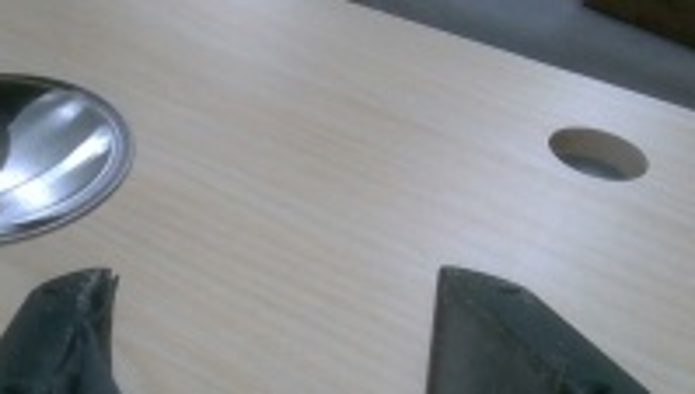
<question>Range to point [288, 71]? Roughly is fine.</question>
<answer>~45 centimeters</answer>
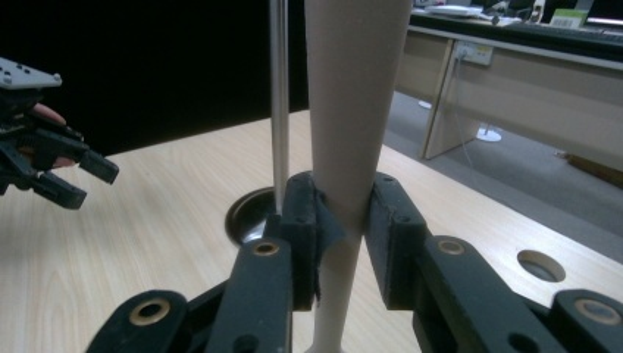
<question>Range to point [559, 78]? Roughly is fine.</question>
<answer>~124 centimeters</answer>
